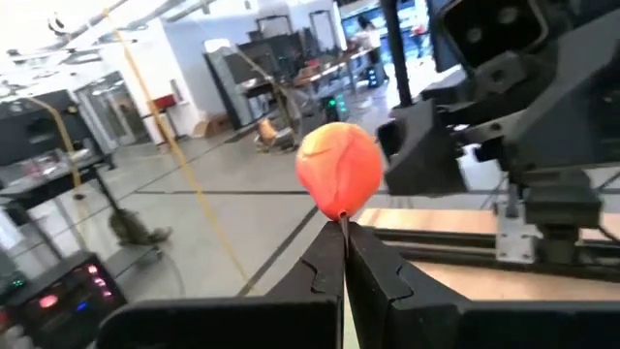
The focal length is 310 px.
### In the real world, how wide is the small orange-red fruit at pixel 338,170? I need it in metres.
The small orange-red fruit at pixel 338,170: about 0.031 metres.

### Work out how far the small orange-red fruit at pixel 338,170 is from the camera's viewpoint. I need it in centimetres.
Looks like 10.4 centimetres.

